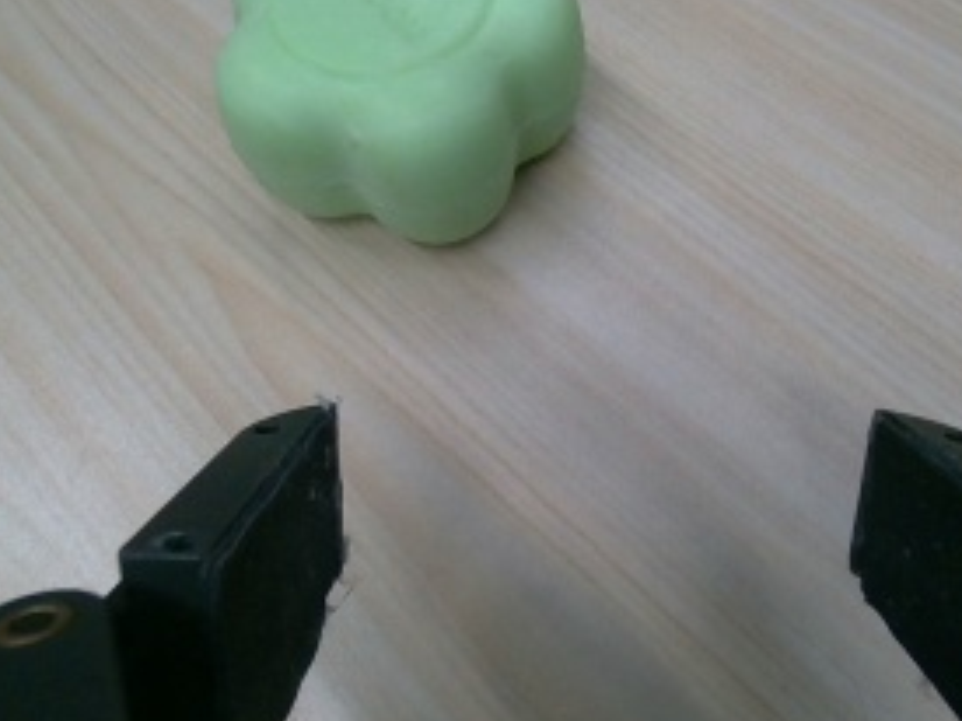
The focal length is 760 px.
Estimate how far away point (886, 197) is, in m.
0.151
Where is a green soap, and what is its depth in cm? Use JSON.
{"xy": [404, 92], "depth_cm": 12.1}
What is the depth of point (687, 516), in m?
0.131
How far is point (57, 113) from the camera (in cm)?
16.5
